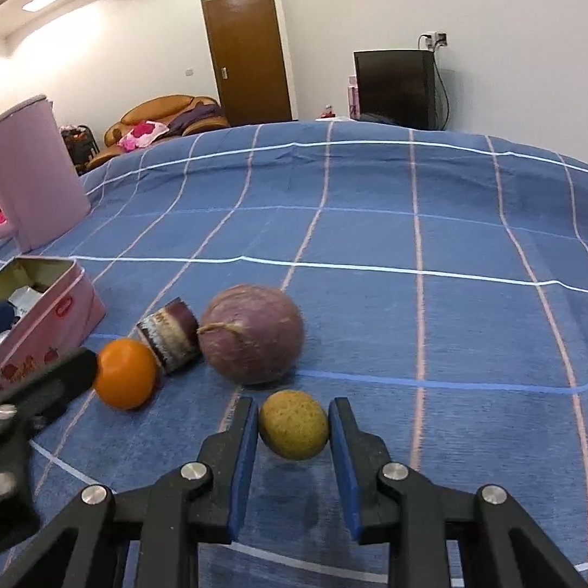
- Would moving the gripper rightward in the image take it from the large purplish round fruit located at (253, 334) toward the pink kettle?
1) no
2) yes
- 1
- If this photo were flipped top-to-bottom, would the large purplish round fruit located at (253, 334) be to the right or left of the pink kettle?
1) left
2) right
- 2
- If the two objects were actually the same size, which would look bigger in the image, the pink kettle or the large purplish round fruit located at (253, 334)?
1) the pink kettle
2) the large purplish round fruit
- 2
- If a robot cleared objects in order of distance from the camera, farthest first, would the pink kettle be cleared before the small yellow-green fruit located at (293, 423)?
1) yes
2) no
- 1
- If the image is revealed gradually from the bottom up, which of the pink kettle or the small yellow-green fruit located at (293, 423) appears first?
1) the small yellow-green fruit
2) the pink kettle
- 1
